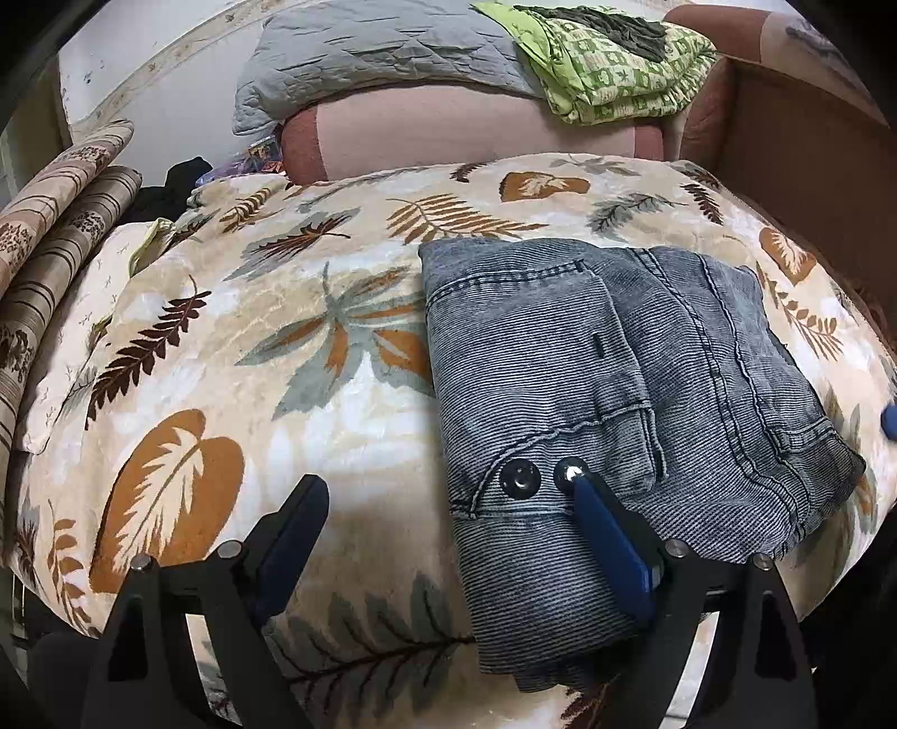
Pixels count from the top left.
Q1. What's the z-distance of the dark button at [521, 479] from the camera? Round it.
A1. 0.11 m

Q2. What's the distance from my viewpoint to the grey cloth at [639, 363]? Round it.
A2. 0.13 m

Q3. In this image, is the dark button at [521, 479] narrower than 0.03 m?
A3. yes

